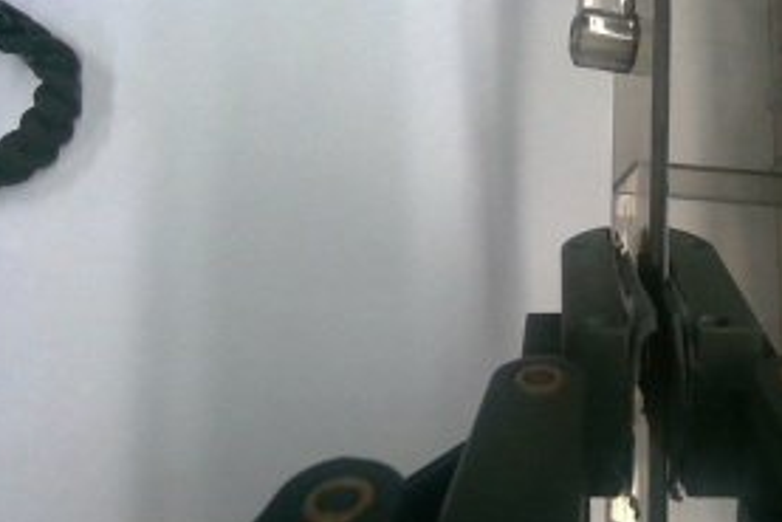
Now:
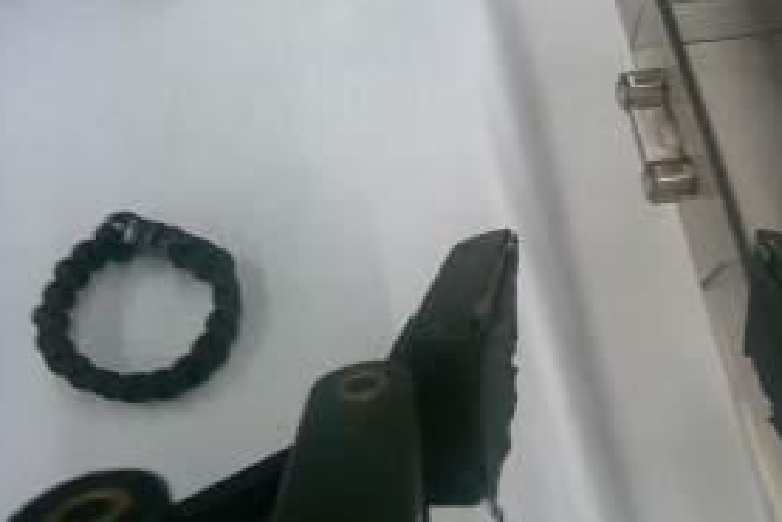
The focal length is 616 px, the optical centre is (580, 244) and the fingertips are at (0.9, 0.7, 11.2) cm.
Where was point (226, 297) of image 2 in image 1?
[56, 95]
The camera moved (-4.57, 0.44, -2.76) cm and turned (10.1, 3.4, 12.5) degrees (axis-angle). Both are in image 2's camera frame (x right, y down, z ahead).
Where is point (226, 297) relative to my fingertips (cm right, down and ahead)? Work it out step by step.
In image 1: (56, 95)
Lens distortion: small
Corrected for the turn = (56, 95) rotated by (-10.1, -3.4, -12.5) degrees = (-13, 325)
Disparity in x = -13 - 226 = -239 px
Pixels from centre = -13 - 580 = -593 px
Depth = (focal length * move right - pixels from centre * move ahead) / disparity = (616 * (-4.57) - (-593) * (-2.76)) / (-239) = (-2815.12 - 1636.68) / (-239) = -4451.8 / (-239) = 18.6 cm
Right of the camera = (x - centre x) * depth / focal length = (226 - 580) * 18.6 / 616 = -10.7 cm
Down from the camera = (y - centre y) * depth / focal length = (297 - 244) * 18.6 / 616 = 1.6 cm
Offset = (right, down, depth) - fingertips = (-10.7, 1.6, 18.6) - (0.9, 0.7, 11.2) = (-11.6, 0.9, 7.4) cm
Between the fingers? no
